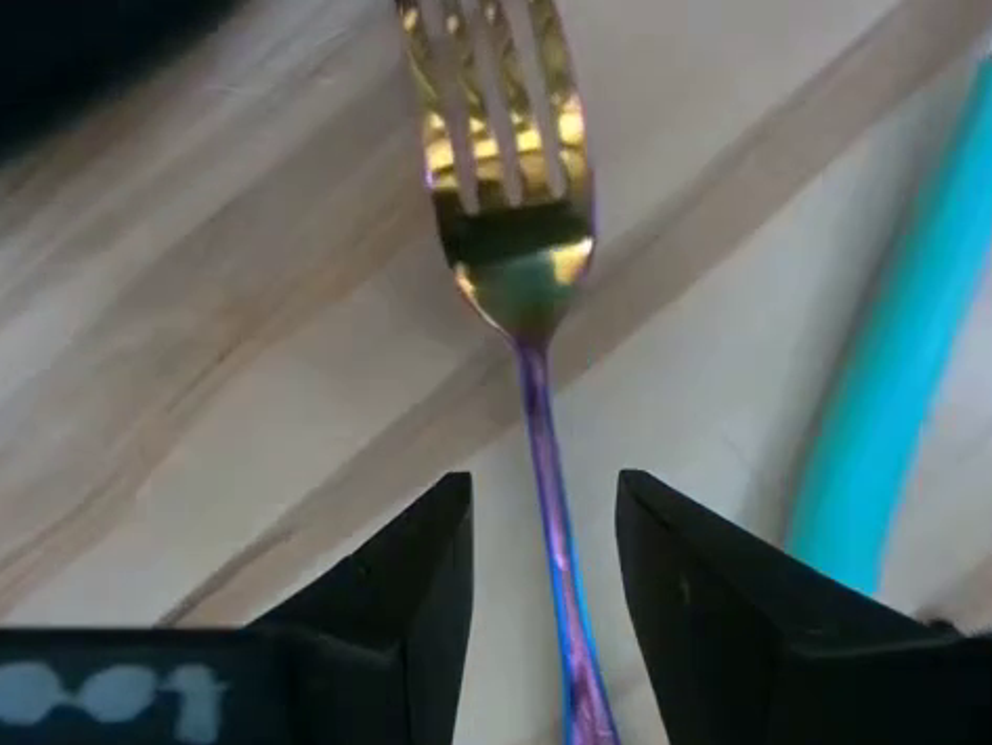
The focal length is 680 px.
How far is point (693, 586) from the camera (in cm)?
7.6
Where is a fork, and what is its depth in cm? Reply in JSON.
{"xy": [502, 118], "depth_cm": 11.7}
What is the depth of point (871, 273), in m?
0.153
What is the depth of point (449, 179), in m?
0.118
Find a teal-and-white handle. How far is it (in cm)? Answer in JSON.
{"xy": [856, 469], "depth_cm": 15.7}
